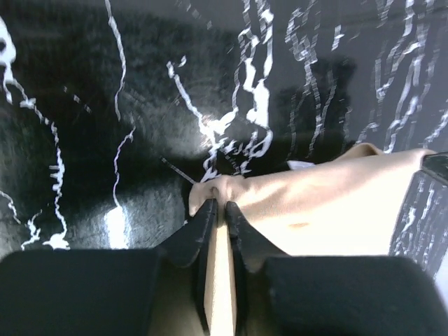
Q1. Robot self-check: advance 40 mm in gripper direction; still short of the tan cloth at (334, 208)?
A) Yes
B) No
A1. B

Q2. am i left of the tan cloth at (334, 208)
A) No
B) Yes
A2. B

